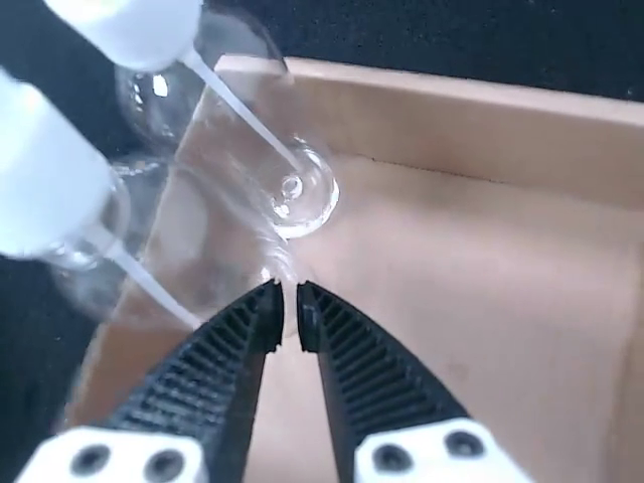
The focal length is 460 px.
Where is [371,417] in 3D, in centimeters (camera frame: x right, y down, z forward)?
(1.0, 3.4, 8.6)

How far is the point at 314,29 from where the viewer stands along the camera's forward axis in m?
0.21

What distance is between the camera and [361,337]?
0.350ft

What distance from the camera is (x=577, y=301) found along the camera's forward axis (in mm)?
153

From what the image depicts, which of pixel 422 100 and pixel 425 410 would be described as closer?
pixel 425 410

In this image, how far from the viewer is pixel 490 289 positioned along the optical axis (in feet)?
0.53

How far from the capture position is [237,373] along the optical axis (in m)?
0.10

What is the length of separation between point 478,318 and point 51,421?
182 millimetres

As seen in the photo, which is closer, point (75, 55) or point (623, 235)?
point (623, 235)

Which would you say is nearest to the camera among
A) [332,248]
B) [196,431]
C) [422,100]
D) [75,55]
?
[196,431]

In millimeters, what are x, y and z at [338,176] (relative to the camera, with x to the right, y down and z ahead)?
(9, -25, 185)

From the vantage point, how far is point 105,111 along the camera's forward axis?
23.1 centimetres

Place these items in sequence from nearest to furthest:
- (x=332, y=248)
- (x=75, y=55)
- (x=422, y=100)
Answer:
(x=422, y=100) < (x=332, y=248) < (x=75, y=55)

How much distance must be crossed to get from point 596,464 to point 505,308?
53 millimetres

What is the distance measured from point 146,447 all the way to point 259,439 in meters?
0.10

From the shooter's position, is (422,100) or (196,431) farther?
(422,100)

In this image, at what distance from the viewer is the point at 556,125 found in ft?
0.41

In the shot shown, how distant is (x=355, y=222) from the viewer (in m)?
0.18

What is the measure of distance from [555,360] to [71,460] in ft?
0.46

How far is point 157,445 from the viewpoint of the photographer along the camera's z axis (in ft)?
0.25

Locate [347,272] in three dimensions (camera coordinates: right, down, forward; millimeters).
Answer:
(12, 14, 177)

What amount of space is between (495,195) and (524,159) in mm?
23
